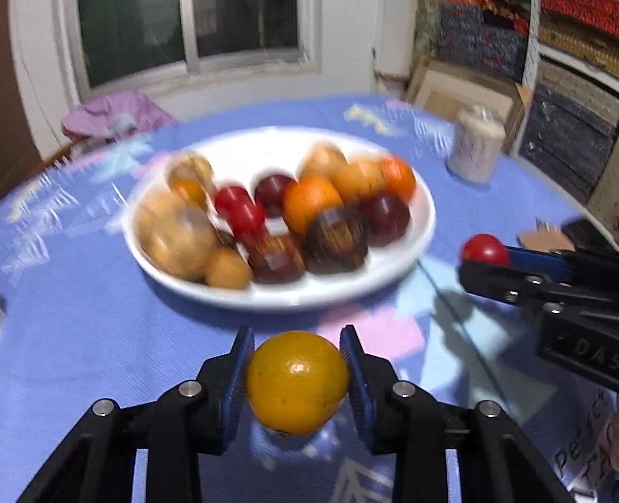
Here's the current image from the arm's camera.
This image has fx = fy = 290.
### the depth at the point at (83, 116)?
71.2cm from the camera.

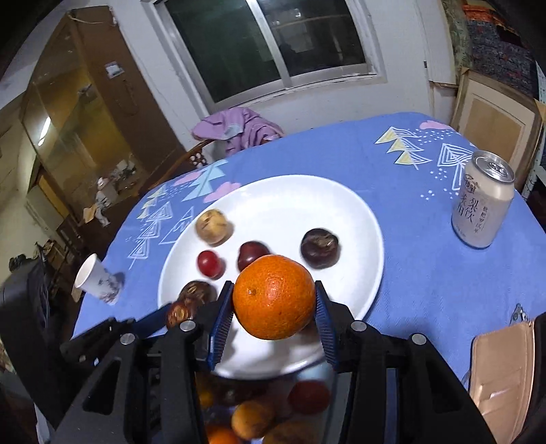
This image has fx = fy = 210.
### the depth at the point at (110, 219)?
108.4cm from the camera.

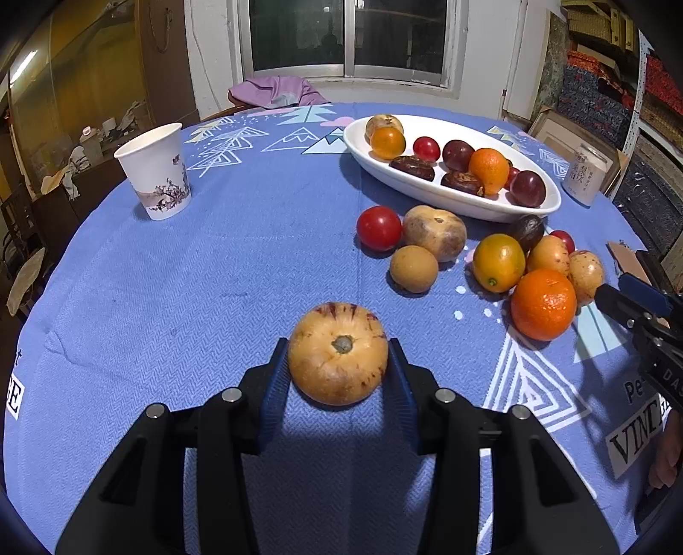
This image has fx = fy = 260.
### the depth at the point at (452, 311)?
14.9cm from the camera.

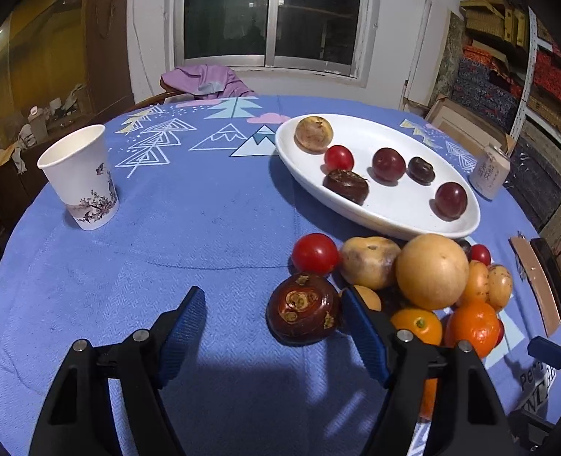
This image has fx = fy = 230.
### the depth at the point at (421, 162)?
24.7cm from the camera.

